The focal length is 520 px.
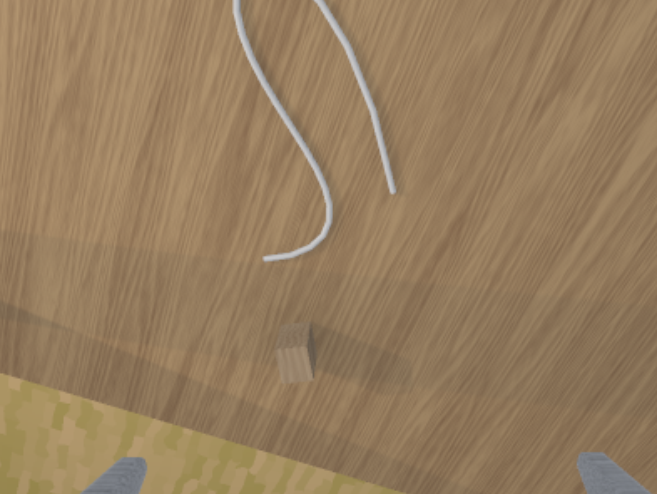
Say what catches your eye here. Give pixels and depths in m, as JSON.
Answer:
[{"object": "block", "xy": [296, 352], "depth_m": 0.355}]

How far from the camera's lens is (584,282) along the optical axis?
35.9 cm

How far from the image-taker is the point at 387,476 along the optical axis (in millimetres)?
437

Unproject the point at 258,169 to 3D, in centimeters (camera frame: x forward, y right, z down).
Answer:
(34.3, -4.4, -4.9)

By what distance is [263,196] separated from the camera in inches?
13.77

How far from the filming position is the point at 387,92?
32.1 cm

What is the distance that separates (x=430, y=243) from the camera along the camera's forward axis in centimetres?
35.5

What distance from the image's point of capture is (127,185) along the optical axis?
0.35 meters

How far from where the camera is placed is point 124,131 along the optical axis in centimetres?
33.9

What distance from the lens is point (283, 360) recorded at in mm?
358

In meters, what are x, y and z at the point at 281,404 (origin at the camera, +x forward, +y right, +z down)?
(0.413, -0.037, 0.126)
